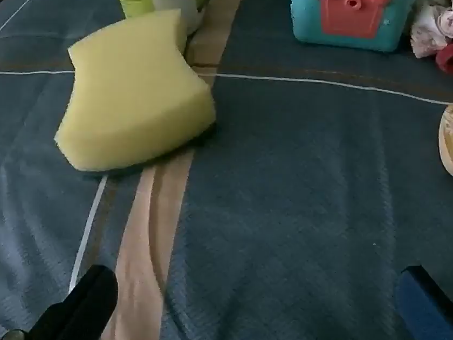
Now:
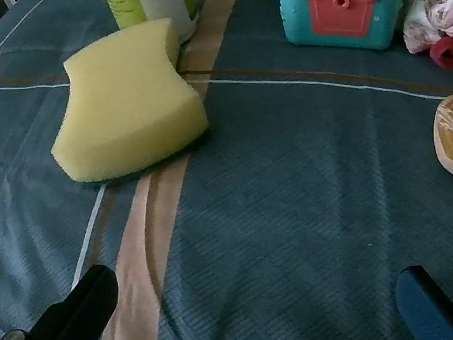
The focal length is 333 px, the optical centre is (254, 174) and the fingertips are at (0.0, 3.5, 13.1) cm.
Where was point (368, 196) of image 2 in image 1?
[373, 196]
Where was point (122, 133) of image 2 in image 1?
[132, 126]
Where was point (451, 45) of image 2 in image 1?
out of view
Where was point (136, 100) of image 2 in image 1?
[144, 90]
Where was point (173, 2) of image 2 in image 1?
out of view
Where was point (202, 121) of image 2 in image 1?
[211, 114]
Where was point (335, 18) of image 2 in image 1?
[345, 18]
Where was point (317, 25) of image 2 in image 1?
[327, 24]
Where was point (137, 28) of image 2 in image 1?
[145, 18]
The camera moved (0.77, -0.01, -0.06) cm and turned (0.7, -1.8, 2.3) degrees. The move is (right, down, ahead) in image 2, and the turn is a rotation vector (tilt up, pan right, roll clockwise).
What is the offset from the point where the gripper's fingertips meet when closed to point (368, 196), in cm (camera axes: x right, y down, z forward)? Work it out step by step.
In image 1: (373, 196)
Lens distortion: small
Without the rotation = (373, 196) rotated by (-0.7, 1.8, -2.3) degrees = (386, 195)
Shift in x = 386 - 368 = 18 px
Pixels from centre = 386 - 254 = 132 px
Depth = (focal length * move right - pixels from centre * move ahead) / shift = (333 * 0.77 - 132 * (-0.06)) / 18 = (256.41 - (-7.92)) / 18 = 264.33 / 18 = 14.7 cm
Right of the camera ~ 5.2 cm
Down from the camera ~ 1.0 cm
Offset = (right, down, depth) - fingertips = (5.2, 1.0, 14.7) - (0.0, 3.5, 13.1) = (5.2, -2.5, 1.6) cm
Would the fingertips close on that exact spot? no
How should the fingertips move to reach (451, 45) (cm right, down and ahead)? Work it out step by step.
In image 1: out of view, so can't triangulate
Estimated depth ~ 16.0 cm
Right of the camera ~ 11.6 cm
Down from the camera ~ -7.6 cm
Offset = (right, down, depth) - fingertips = (11.6, -7.6, 16.0) - (0.0, 3.5, 13.1) = (11.6, -11.1, 2.9) cm
Would the fingertips close on that exact spot? no
